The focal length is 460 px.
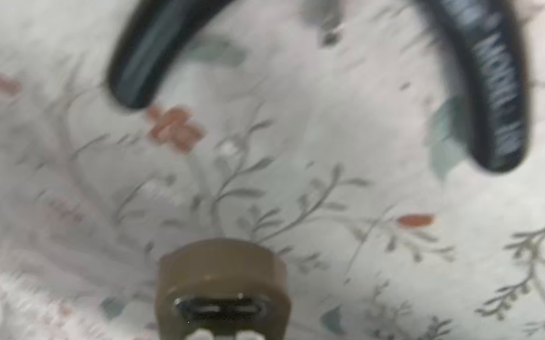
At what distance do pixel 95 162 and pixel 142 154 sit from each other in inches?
0.70

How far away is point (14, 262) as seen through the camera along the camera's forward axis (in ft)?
0.663

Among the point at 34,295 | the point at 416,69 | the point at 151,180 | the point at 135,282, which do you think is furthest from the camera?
the point at 34,295

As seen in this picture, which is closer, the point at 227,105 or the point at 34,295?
the point at 227,105

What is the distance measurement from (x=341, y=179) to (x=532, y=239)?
0.061 m

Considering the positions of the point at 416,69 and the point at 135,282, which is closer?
the point at 416,69

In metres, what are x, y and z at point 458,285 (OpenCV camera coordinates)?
(0.064, 0.038, 0.173)

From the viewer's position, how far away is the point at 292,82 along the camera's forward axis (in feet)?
0.375

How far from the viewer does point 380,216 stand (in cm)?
14.9

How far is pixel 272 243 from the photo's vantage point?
0.166 meters

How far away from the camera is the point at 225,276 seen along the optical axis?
0.084 m

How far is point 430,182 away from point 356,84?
39 millimetres

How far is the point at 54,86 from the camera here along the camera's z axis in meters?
0.122

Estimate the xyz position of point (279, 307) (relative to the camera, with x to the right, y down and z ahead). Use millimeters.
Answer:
(1, 24, 89)

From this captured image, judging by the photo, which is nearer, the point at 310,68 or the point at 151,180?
the point at 310,68

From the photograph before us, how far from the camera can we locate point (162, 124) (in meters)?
0.128

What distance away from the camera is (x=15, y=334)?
273mm

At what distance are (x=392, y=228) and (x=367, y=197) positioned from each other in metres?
0.016

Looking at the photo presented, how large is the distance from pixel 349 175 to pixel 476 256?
0.054 m

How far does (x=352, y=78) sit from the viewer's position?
11.2cm

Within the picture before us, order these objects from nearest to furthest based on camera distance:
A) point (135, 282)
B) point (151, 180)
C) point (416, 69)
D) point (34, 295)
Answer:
point (416, 69)
point (151, 180)
point (135, 282)
point (34, 295)

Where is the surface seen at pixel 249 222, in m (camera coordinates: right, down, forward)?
(-0.009, 0.017, 0.159)
